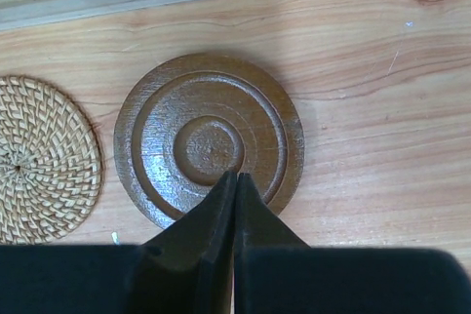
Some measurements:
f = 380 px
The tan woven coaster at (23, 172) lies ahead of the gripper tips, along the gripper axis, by 0.050 m.
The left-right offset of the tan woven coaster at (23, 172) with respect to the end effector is 0.135 m left.
